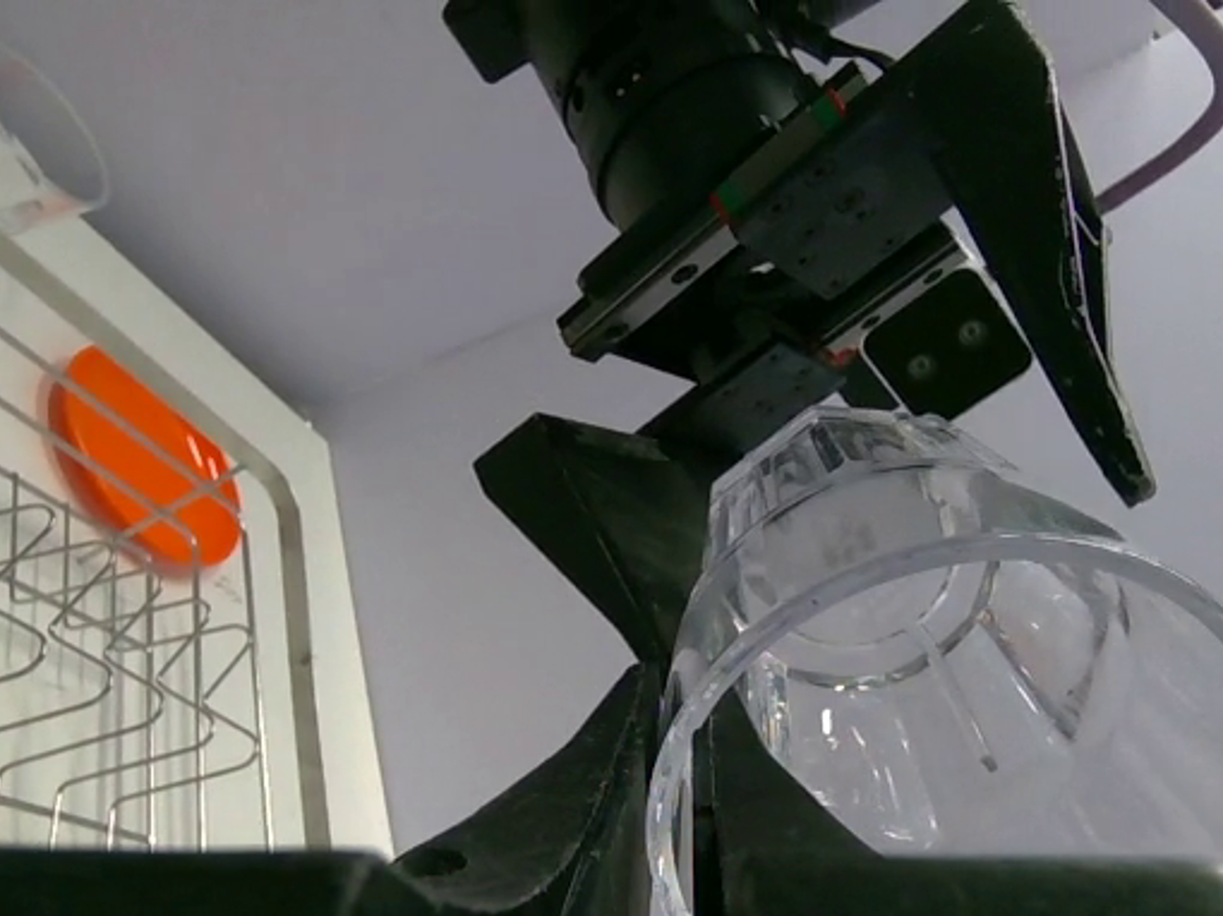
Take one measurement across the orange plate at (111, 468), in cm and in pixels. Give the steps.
Actual size ~ 14.3 cm
Opposite edges: (49, 394), (233, 547)
Size in the image = sqrt((233 - 49)**2 + (547 - 394)**2) = 239 px
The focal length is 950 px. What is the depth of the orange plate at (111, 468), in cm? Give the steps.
Distance = focal length * actual size / size in the image = 950 * 14.3 / 239 = 56.8 cm
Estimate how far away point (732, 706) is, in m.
0.122
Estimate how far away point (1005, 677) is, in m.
0.183
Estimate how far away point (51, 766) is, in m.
0.446
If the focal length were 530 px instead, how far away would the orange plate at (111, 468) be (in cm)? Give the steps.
Distance = focal length * actual size / size in the image = 530 * 14.3 / 239 = 31.7 cm
